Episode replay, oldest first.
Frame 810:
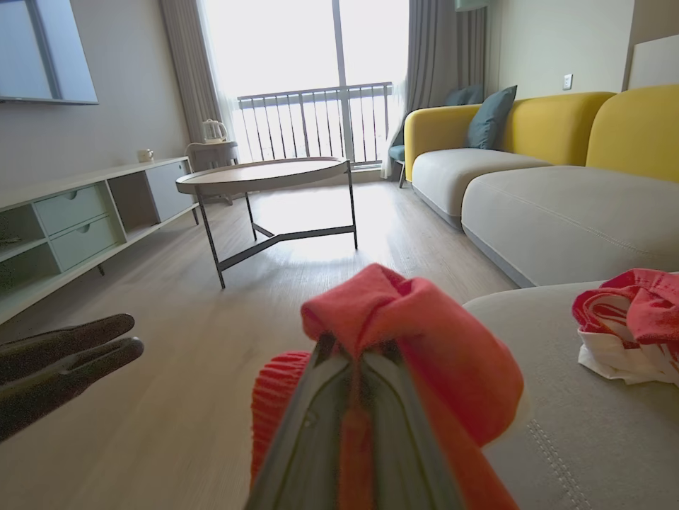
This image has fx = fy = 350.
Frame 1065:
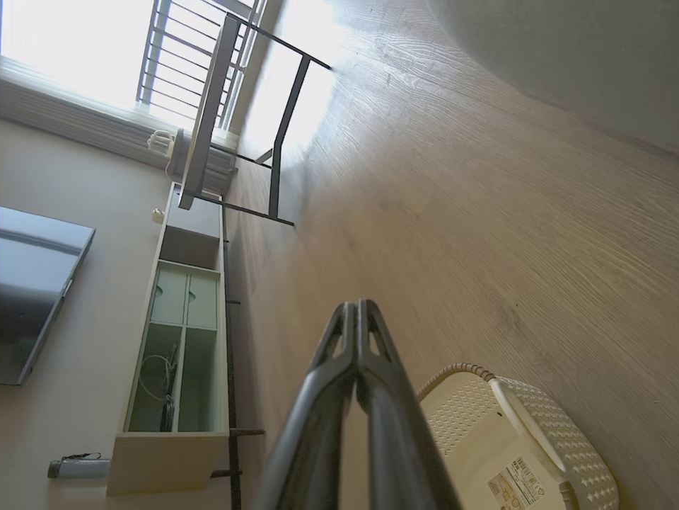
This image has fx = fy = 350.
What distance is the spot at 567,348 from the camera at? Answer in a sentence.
The estimated depth of the spot at 567,348 from the camera is 1.5 ft.
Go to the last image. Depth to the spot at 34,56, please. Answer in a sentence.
The camera sees the spot at 34,56 at a depth of 9.1 ft.
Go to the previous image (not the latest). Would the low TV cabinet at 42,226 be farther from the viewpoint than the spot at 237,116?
no
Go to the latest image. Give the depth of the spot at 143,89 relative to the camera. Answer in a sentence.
Looking through the camera, the spot at 143,89 is about 10.3 ft away.
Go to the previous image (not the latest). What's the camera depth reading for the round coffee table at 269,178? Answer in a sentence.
Seen from the camera, the round coffee table at 269,178 lies at a depth of 4.4 ft.
